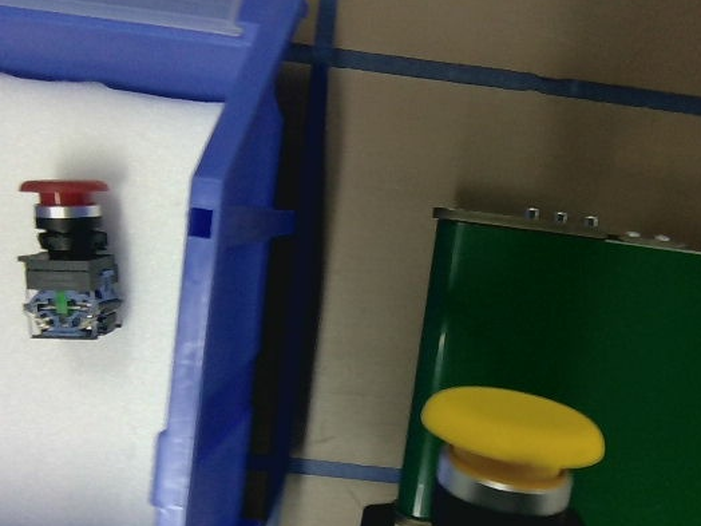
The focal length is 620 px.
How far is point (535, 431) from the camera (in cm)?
13.5
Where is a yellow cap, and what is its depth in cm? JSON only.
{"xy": [510, 427], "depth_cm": 13.5}
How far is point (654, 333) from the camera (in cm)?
30.2
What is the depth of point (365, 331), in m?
0.370
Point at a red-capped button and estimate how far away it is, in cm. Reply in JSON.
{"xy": [55, 190], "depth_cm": 29.0}
